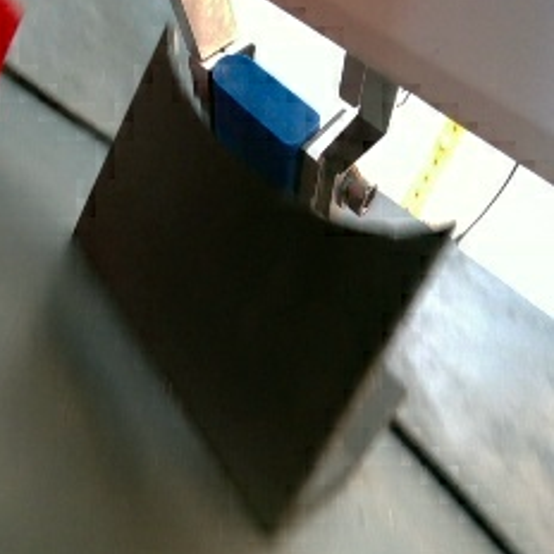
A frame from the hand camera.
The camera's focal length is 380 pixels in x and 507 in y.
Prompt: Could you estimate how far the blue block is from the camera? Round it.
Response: around 11 cm

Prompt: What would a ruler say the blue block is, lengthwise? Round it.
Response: around 3 cm

